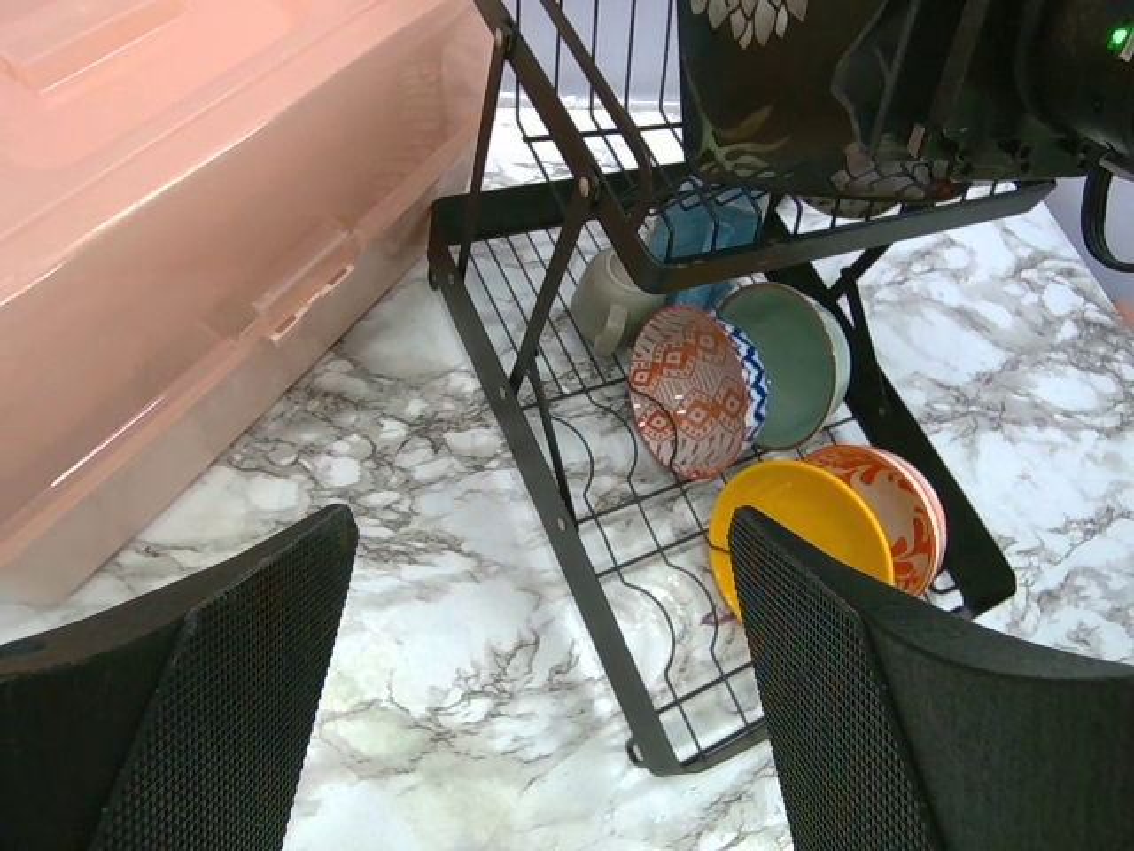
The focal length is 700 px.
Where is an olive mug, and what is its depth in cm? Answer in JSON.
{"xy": [612, 302], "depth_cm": 49.0}
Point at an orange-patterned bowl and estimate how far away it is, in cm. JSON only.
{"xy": [895, 506], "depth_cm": 42.4}
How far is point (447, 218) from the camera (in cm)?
49.9
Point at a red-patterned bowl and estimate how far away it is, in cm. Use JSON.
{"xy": [683, 389], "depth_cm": 51.3}
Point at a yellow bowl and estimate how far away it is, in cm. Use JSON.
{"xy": [800, 506], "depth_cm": 43.3}
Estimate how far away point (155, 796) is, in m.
0.079
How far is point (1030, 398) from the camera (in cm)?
65.0
